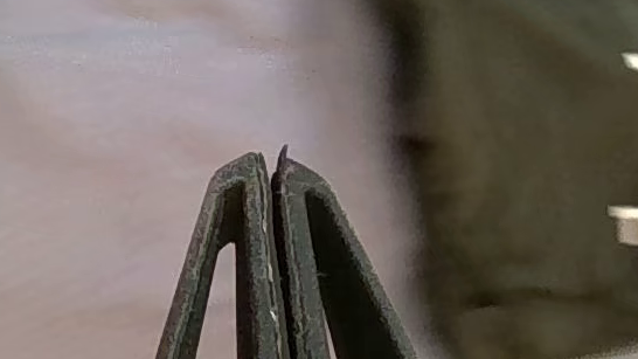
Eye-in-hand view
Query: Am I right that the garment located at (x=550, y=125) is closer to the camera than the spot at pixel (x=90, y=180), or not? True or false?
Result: False
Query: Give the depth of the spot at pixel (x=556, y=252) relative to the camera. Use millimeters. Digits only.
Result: 404
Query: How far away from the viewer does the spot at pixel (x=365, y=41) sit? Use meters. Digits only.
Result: 0.381
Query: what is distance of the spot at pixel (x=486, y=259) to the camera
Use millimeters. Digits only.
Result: 393
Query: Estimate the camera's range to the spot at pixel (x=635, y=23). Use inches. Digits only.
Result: 17.5
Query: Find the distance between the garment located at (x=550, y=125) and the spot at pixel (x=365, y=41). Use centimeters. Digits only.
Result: 10.5
